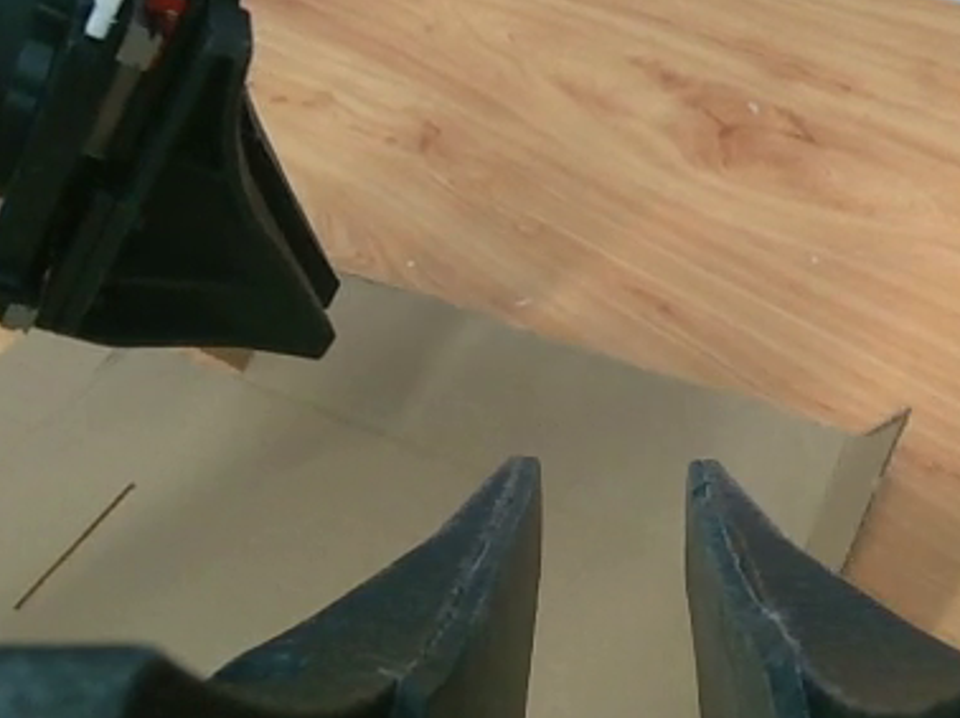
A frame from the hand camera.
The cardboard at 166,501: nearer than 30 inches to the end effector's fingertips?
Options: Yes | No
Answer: Yes
